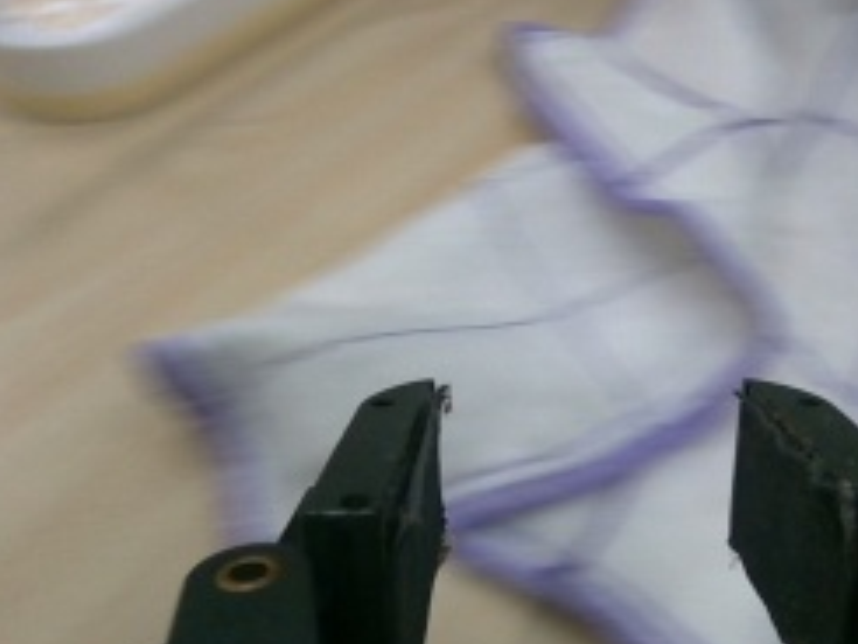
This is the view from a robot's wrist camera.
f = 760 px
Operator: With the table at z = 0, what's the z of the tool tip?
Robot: 5.5 cm
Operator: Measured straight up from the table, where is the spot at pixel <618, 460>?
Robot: 0.0 cm
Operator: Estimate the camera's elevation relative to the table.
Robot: 15.2 cm
